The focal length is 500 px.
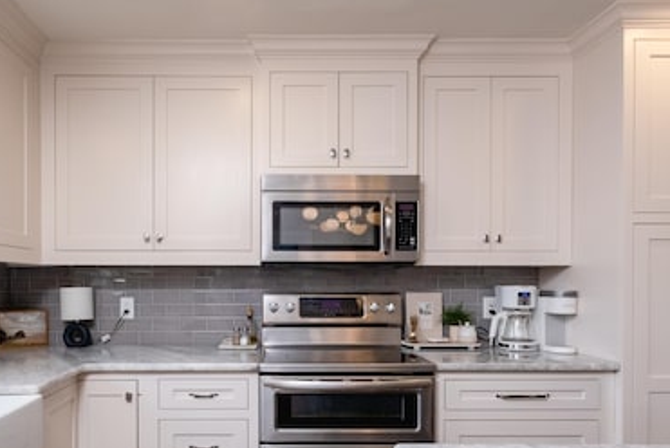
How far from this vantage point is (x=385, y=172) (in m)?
2.61

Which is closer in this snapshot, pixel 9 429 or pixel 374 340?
pixel 9 429

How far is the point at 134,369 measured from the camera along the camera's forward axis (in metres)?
2.02

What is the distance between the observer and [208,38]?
99.2 inches

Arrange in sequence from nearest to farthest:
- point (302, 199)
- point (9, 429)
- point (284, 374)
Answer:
point (9, 429), point (284, 374), point (302, 199)

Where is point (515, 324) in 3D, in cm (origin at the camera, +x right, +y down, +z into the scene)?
(90, 52, 265)

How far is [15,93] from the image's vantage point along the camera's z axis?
2192mm

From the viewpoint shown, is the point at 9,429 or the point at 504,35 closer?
the point at 9,429

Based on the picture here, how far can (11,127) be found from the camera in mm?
2151

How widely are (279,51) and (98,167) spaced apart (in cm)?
106

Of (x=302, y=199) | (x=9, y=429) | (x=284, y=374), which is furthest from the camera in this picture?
(x=302, y=199)

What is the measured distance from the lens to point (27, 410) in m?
1.41

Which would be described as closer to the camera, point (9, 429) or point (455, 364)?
point (9, 429)

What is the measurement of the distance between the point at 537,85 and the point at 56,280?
274 centimetres

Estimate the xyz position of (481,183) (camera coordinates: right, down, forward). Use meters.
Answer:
(0.72, -0.19, 2.71)

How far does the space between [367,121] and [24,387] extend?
1.92 meters

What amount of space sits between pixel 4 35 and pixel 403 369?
2255mm

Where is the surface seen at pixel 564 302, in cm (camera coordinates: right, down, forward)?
(112, 41, 265)

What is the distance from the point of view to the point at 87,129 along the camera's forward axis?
8.05 feet

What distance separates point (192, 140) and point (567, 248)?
1.97m

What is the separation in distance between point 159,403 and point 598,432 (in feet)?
6.34

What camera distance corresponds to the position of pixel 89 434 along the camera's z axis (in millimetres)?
1958

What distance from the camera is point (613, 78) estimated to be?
2.53 m
